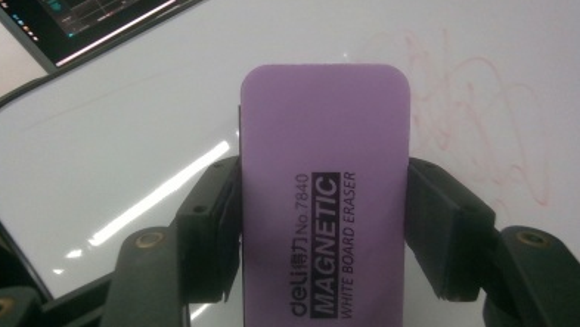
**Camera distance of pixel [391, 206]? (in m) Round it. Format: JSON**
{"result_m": 0.09}

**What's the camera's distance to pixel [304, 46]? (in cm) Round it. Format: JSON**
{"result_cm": 18}

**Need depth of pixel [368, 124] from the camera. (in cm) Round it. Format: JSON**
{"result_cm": 9}

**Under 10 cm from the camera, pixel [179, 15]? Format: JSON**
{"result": false}

